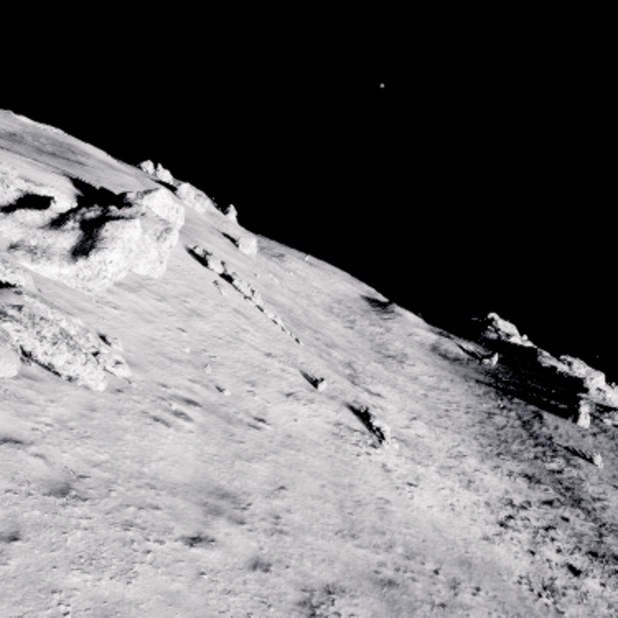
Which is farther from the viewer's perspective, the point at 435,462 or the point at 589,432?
the point at 589,432

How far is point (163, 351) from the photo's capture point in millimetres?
16417

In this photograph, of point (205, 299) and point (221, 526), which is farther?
point (205, 299)

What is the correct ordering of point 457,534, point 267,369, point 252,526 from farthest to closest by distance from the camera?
point 267,369, point 457,534, point 252,526

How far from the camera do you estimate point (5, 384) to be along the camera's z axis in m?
9.33

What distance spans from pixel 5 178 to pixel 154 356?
8.41 meters

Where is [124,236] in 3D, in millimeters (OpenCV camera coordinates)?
(-5298, -2192, 16140)

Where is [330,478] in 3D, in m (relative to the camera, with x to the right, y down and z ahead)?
(0.73, 4.81, 15.66)

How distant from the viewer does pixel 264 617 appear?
7900 millimetres

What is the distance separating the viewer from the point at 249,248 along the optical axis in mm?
70647

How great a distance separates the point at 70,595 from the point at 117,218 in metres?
12.2

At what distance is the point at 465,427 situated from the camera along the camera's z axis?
47.3 m

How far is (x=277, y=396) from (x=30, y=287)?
28.7 ft

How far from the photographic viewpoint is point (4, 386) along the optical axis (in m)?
9.26

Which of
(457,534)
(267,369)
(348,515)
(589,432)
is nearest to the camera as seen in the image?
(348,515)

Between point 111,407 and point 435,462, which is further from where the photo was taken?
point 435,462

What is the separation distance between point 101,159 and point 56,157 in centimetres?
1585

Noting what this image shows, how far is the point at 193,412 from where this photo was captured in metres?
13.7

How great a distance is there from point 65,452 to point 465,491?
2016cm

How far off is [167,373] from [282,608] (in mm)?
7933

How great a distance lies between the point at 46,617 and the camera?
18.9 feet

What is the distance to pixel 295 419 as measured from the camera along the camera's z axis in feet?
61.0

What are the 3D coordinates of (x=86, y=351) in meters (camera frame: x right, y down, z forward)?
(-4.32, 0.80, 11.24)
